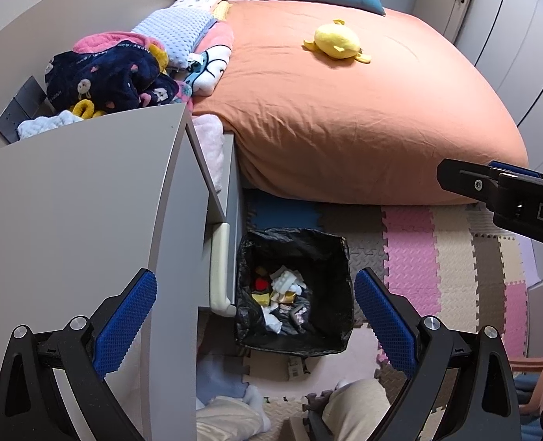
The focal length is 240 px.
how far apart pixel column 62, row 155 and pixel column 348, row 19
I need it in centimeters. Approximately 151.1 centimeters.
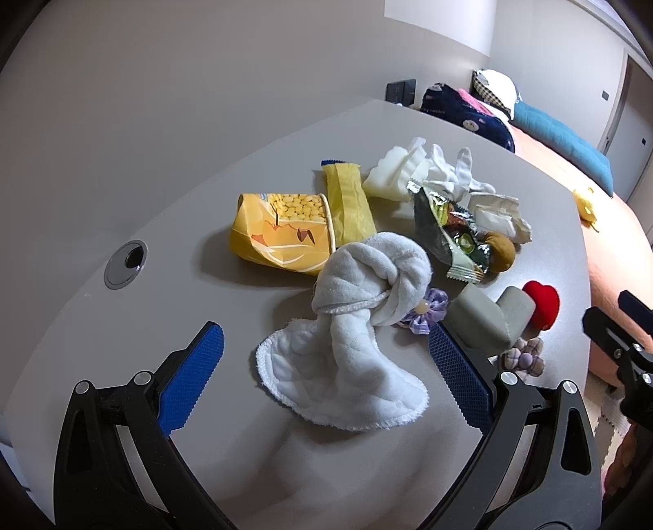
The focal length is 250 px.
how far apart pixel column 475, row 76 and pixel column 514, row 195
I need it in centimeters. Approximately 166.4 centimeters.
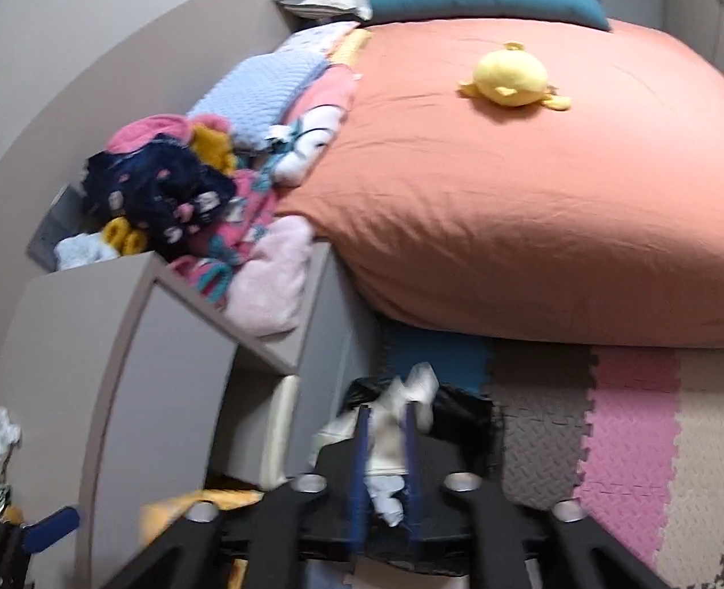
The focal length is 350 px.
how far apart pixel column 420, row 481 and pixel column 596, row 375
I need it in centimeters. Approximately 91.9 centimeters.
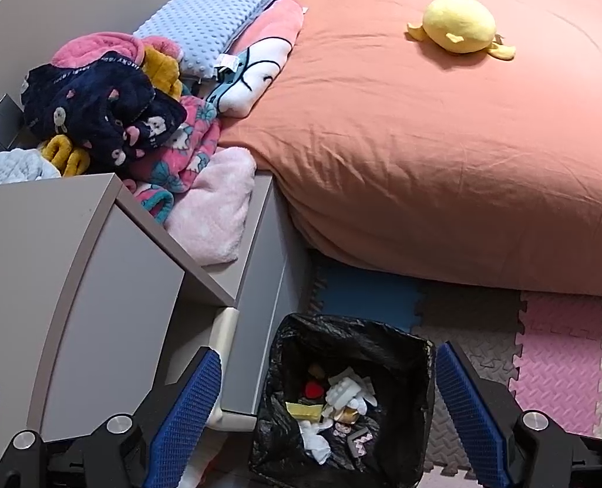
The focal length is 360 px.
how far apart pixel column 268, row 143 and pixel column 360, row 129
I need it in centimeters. Approximately 17.8 centimeters.
